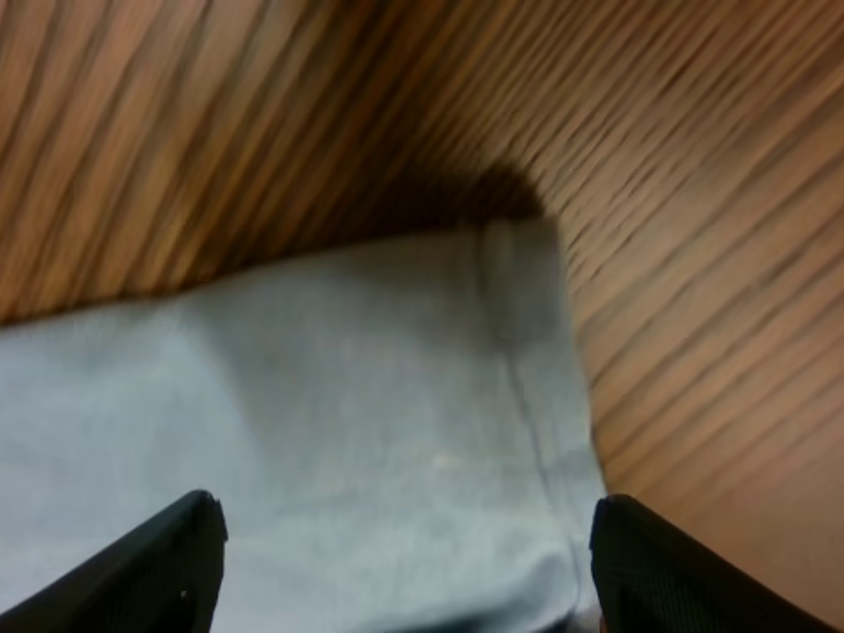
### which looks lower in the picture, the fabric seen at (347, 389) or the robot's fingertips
the robot's fingertips

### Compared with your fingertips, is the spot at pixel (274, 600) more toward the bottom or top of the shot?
bottom

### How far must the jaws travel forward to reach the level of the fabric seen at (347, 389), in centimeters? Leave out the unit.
4.5

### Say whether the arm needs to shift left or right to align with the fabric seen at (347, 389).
left

